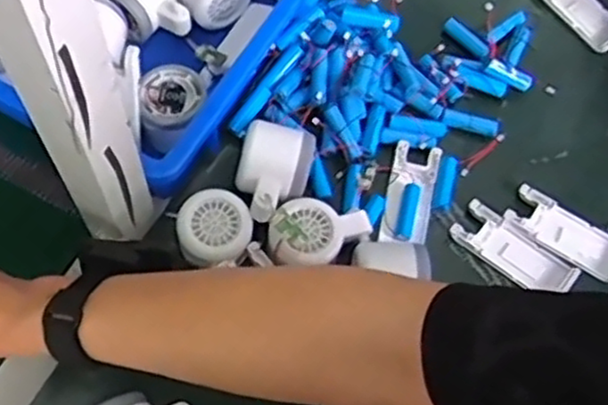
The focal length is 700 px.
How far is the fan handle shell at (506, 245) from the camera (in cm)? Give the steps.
Edges: (467, 207), (575, 281)
True size ≈ 10.9 cm
Size in the image = √((575 − 467)² + (281 − 207)²) = 131 px
Depth = focal length × true size / size in the image = 700 × 10.9 / 131 = 58.2 cm
